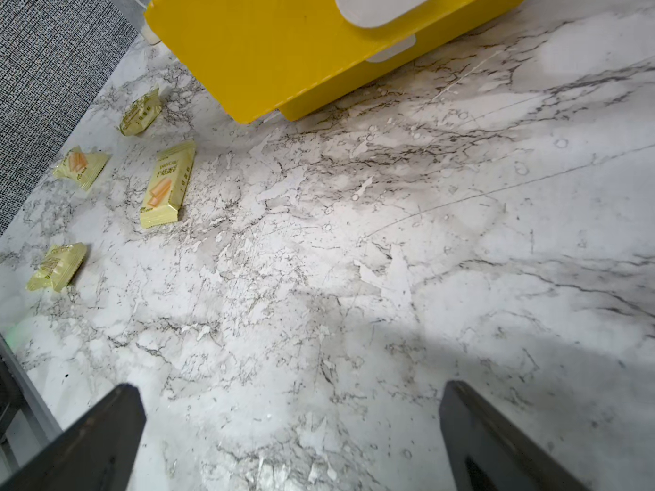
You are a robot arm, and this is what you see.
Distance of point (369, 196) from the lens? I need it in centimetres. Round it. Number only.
22
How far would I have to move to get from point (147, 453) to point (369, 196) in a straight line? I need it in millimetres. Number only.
219
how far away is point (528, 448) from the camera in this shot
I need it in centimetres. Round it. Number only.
8
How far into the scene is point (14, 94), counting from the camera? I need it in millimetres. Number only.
508
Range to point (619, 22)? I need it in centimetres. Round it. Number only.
20
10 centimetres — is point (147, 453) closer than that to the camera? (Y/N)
N
